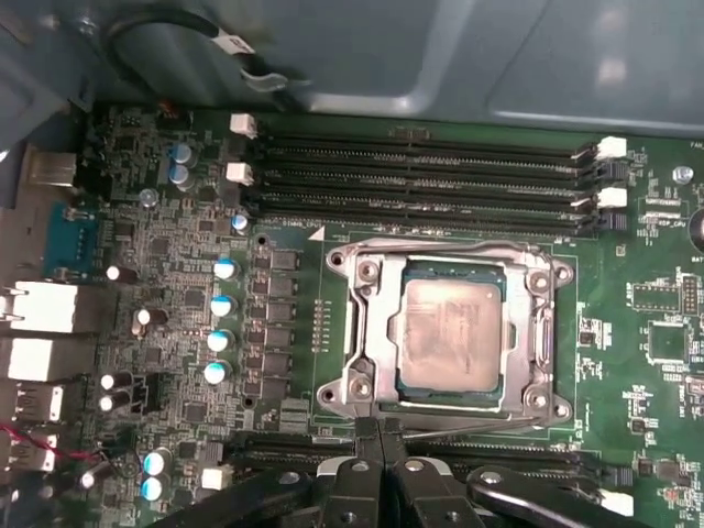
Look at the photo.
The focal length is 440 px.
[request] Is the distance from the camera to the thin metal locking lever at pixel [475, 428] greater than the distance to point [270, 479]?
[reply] Yes.
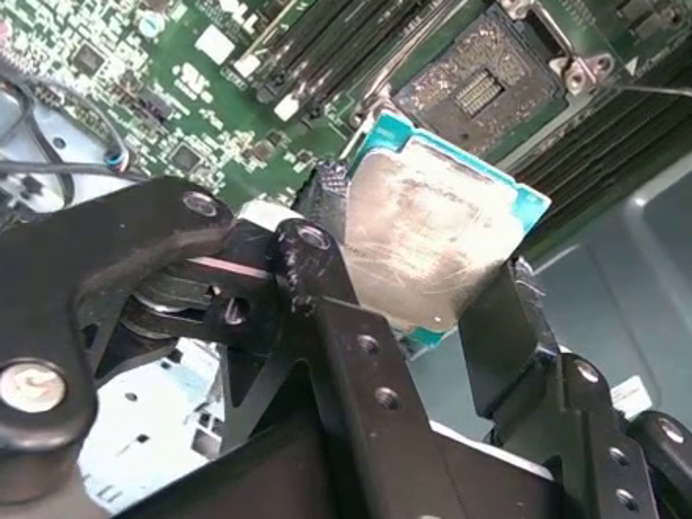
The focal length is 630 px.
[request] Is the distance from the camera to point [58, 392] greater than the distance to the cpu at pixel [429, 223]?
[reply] No.
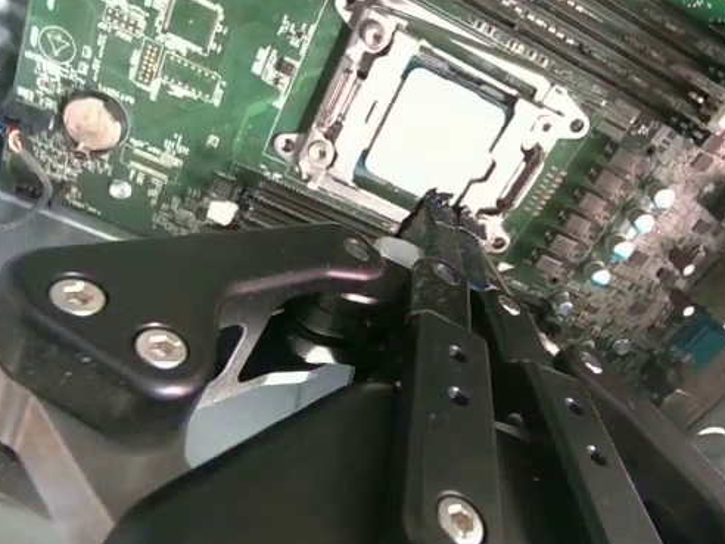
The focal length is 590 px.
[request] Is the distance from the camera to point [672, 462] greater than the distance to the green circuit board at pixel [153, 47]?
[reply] No.
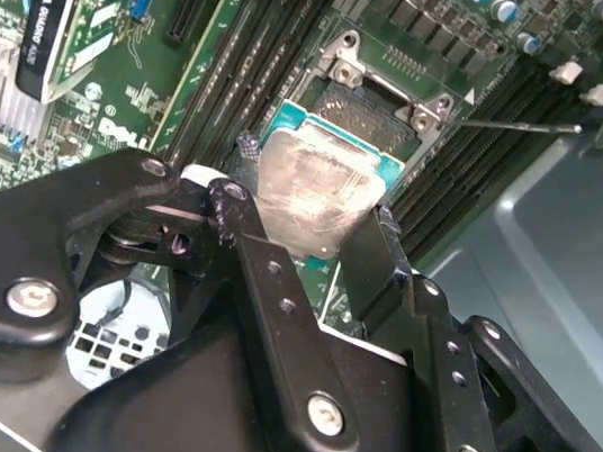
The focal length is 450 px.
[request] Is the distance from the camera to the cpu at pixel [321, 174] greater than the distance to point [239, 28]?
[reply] No.
